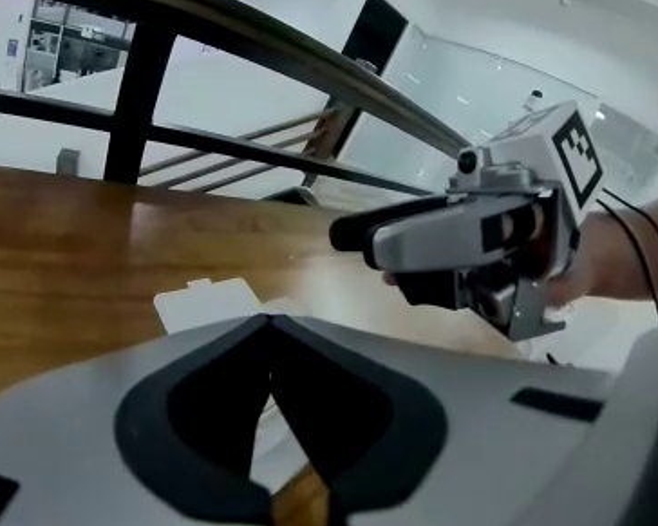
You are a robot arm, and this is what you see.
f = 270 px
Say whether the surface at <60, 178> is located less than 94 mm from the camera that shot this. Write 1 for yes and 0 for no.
0
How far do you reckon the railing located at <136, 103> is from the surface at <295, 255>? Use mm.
335
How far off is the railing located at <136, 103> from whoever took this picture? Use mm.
285
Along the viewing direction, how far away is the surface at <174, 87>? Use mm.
1366
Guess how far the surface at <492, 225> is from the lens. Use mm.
154
